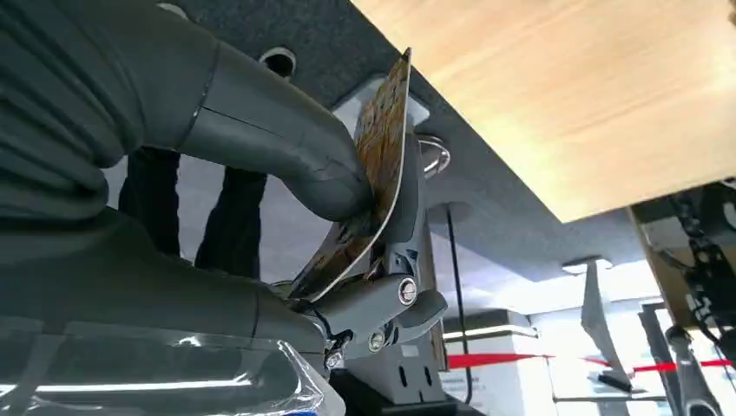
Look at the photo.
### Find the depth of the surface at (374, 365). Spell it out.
one hundred centimetres

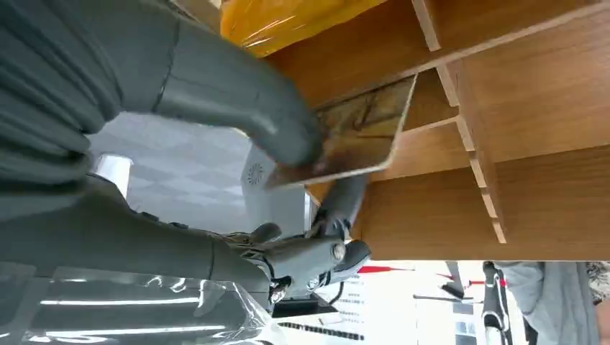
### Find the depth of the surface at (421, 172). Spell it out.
twenty-four centimetres

